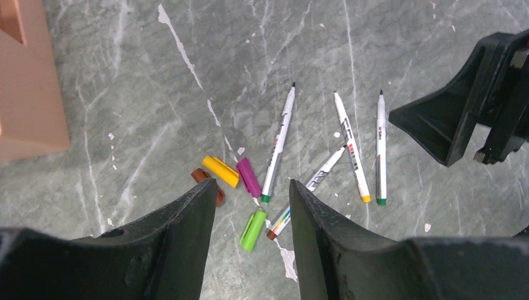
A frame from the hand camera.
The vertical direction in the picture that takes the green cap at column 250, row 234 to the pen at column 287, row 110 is up.
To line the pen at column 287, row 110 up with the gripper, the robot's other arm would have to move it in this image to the left.
